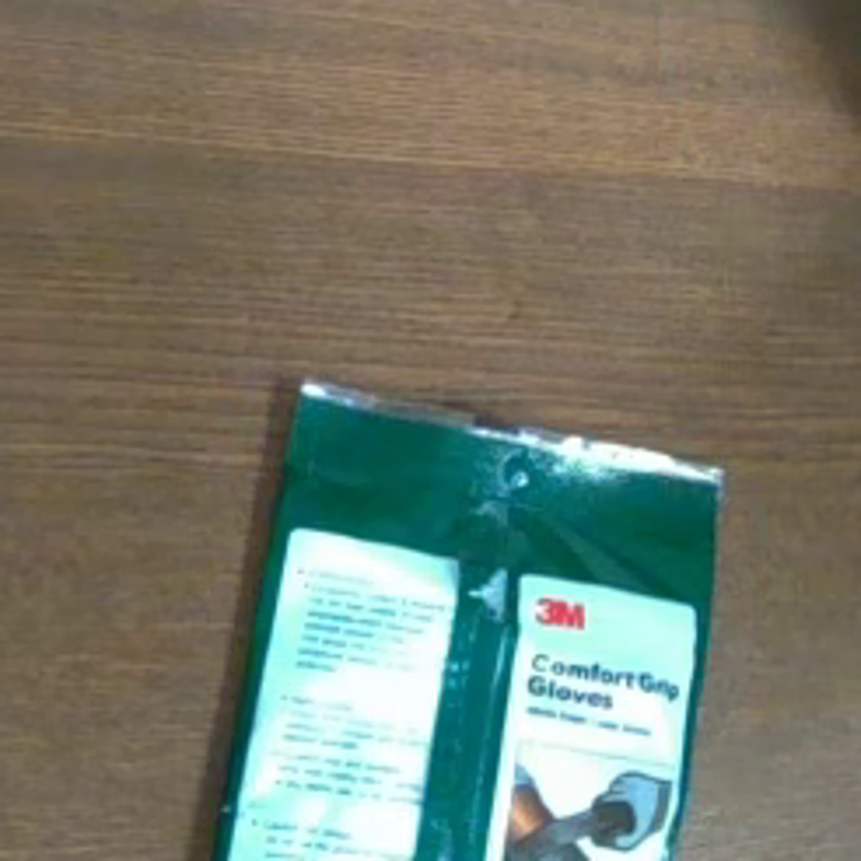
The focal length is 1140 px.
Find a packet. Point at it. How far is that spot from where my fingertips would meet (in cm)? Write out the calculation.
Where the fingertips would meet: pixel (423, 734), depth ≈ 9.5 cm
Packet: pixel (481, 628), depth ≈ 34.1 cm
Ahead = object depth − fingertip depth = 34.1 − 9.5 = 24.6 cm
Right of the fingertips ≈ 1.5 cm
Down from the fingertips ≈ 5.5 cm
Straight-line distance = √(ahead² + right² + down²) = √(24.6² + 1.5² + 5.5²) = 25.3 cm
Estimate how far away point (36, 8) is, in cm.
36.8
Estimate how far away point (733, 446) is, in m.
0.38
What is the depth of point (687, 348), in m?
0.38
